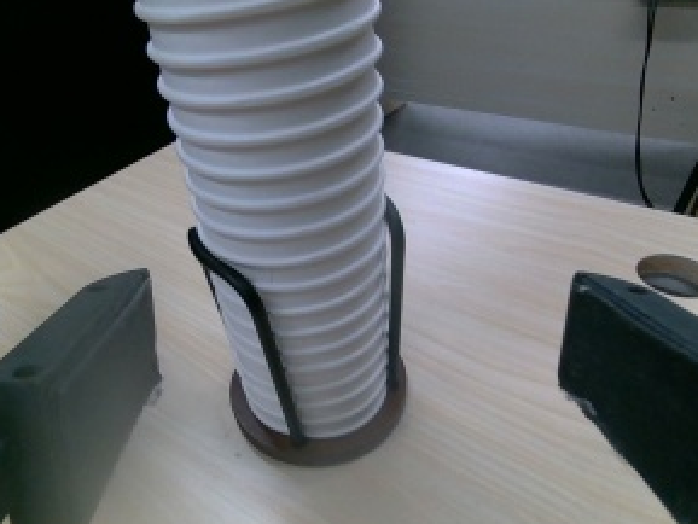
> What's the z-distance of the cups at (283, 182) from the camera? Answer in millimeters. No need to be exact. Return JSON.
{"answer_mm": 191}
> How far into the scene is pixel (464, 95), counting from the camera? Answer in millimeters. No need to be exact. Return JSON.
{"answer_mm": 1711}
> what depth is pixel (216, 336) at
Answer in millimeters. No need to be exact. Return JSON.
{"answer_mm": 370}
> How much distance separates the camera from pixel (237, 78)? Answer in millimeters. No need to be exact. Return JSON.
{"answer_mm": 168}
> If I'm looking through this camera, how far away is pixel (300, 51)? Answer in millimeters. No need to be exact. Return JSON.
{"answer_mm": 165}
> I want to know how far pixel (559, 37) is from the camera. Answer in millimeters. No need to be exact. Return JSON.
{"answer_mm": 1473}
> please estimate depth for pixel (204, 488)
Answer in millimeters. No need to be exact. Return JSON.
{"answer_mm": 277}
